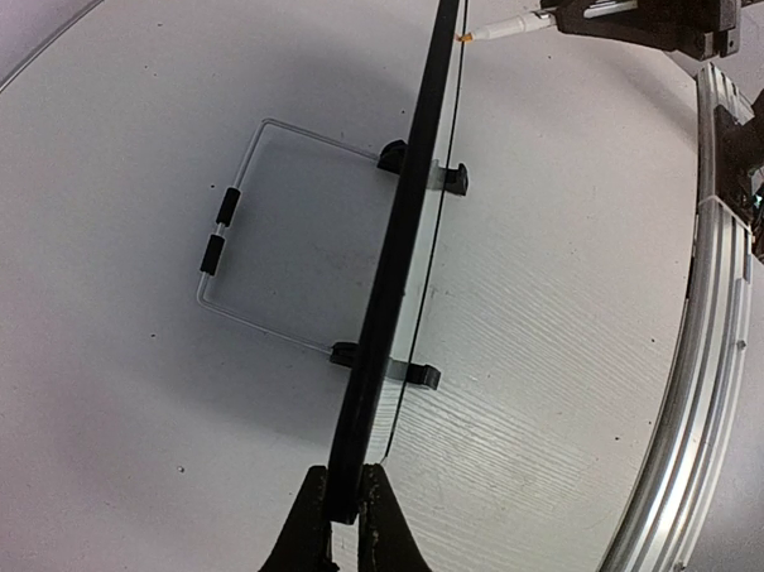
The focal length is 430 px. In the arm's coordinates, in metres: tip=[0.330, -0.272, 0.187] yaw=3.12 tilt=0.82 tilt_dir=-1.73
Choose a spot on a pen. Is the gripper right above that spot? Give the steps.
Pen: pixel (619, 3)
Going straight down, the gripper lands at: (350, 478)
Gap right in the picture ≈ 0.144 m
Gap up in the picture ≈ 0.204 m
Picture right, in the arm's axes = (cos(yaw), sin(yaw)) = (cos(3.12), sin(3.12)) = (-1.000, 0.022)
Picture up, in the arm's axes = (-sin(yaw), cos(yaw)) = (-0.022, -1.000)
Move = gap right · picture right + gap up · picture up = 0.144 · (-1.000, 0.022) + 0.204 · (-0.022, -1.000) = (-0.148, -0.201) m
New position = tip + move = (0.330, -0.272) + (-0.148, -0.201) = (0.182, -0.473) m
Distance to move = √((-0.148)² + (-0.201)²) = 0.250 m
Lined up (within 0.02 m)? 0.250 ≥ 0.02, so no
